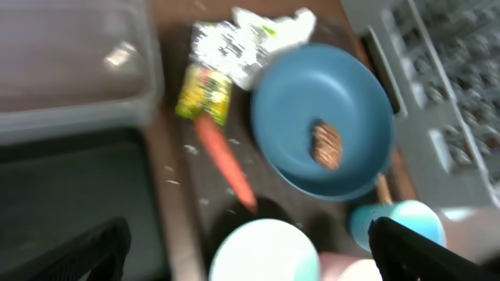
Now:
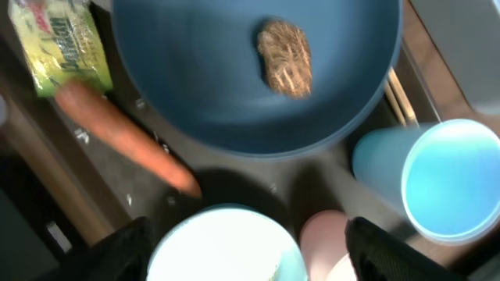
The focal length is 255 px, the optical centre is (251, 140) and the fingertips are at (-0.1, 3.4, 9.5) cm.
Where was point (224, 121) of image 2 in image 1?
[283, 168]
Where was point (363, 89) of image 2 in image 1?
[367, 176]
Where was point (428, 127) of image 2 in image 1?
[399, 202]
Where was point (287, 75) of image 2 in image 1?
[328, 153]
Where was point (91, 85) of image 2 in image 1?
[215, 120]
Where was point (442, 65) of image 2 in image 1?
[409, 182]
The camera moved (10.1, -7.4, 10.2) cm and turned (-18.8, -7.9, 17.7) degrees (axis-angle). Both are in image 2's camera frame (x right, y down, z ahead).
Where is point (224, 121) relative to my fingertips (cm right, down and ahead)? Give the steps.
In image 1: (283, 168)
Lens distortion: small
Without the rotation = (283, 168) rotated by (18.8, 7.9, -17.7) degrees = (315, 67)
Shift in x = 315 - 224 = 91 px
Pixels from centre = 315 - 251 = 64 px
Depth = (focal length * move right - pixels from centre * move ahead) / shift = (255 * 10.1 - 64 * 10.2) / 91 = (2575.5 - 652.8) / 91 = 1922.7 / 91 = 21.1 cm
Right of the camera = (x - centre x) * depth / focal length = (224 - 251) * 21.1 / 255 = -2.2 cm
Down from the camera = (y - centre y) * depth / focal length = (121 - 140) * 21.1 / 255 = -1.6 cm
From the fingertips = (right, down, depth) - fingertips = (-2.2, -1.6, 21.1) - (-0.1, 3.4, 9.5) = (-2.1, -5.0, 11.6) cm
Between the fingers? no
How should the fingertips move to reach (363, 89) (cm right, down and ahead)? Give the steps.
In image 1: (367, 176)
Lens distortion: small
Without the rotation = (367, 176) rotated by (18.8, 7.9, -17.7) degrees = (410, 45)
Shift in x = 410 - 363 = 47 px
Pixels from centre = 410 - 251 = 159 px
Depth = (focal length * move right - pixels from centre * move ahead) / shift = (255 * 10.1 - 159 * 10.2) / 47 = (2575.5 - 1621.8) / 47 = 953.7 / 47 = 20.3 cm
Right of the camera = (x - centre x) * depth / focal length = (363 - 251) * 20.3 / 255 = 8.9 cm
Down from the camera = (y - centre y) * depth / focal length = (89 - 140) * 20.3 / 255 = -4.1 cm
From the fingertips = (right, down, depth) - fingertips = (8.9, -4.1, 20.3) - (-0.1, 3.4, 9.5) = (9.0, -7.5, 10.8) cm
Between the fingers? no
